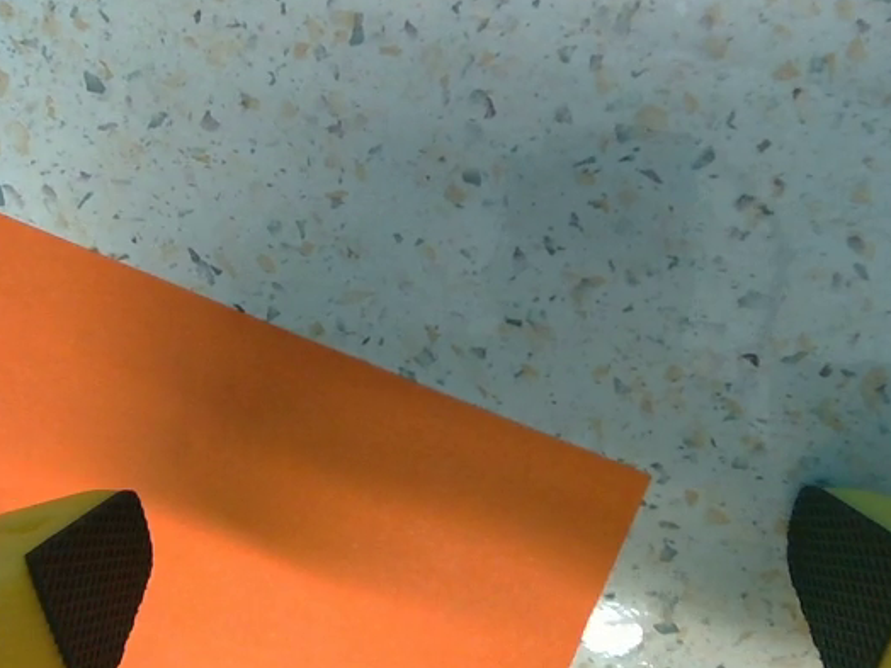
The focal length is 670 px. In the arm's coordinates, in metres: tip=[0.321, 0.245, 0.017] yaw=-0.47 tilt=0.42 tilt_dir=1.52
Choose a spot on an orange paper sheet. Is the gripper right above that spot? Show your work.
Orange paper sheet: pixel (357, 524)
Going straight down, the gripper lands at: (476, 498)
Offset right in the image ≈ -0.019 m
Offset up in the image ≈ -0.006 m
Image right, in the arm's axes = (cos(yaw), sin(yaw)) = (cos(-0.47), sin(-0.47)) = (0.892, -0.453)
Image up, in the arm's axes = (-sin(yaw), cos(yaw)) = (0.453, 0.892)
Move = offset right · image right + offset up · image up = -0.019 · (0.892, -0.453) + (-0.006) · (0.453, 0.892) = (-0.020, 0.003) m
Target = tip + move = (0.321, 0.245) + (-0.020, 0.003) = (0.301, 0.248) m
Length of the move = √((-0.020)² + 0.003²) = 0.02022 m
Lined up (within 0.02 m)? 0.02022 ≥ 0.02, so no
